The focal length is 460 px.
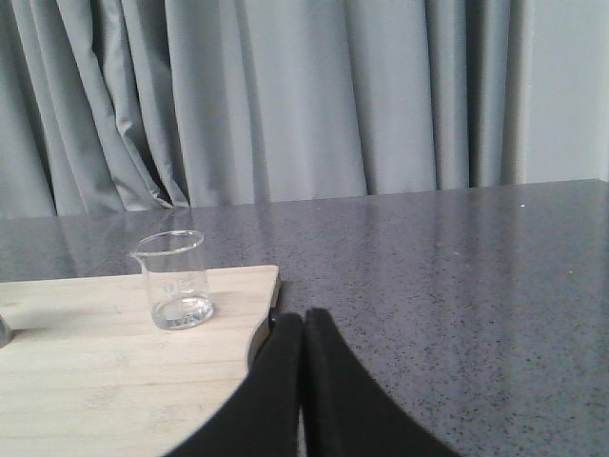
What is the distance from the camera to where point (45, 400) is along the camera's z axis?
10.59 inches

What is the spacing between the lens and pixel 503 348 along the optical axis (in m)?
0.31

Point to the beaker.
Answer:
[176, 280]

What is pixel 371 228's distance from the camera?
0.58 metres

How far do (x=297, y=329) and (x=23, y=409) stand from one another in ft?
0.78

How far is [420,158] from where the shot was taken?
72.7cm

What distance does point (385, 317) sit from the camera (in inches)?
14.37

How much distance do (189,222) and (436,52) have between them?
0.44 m

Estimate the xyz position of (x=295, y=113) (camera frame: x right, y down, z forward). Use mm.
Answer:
(-20, -166, 736)

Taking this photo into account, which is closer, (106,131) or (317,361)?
(317,361)

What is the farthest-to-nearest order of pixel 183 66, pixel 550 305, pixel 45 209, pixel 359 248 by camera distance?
pixel 45 209
pixel 183 66
pixel 359 248
pixel 550 305

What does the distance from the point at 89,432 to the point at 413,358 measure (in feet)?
0.64

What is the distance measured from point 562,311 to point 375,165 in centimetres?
43.5

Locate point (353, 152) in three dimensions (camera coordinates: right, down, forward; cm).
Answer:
(7.3, -10.4, 73.9)

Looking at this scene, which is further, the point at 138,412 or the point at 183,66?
the point at 183,66

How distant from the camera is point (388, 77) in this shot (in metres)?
0.70

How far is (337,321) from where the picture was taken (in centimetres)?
36.5

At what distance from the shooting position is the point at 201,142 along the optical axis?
0.74 metres
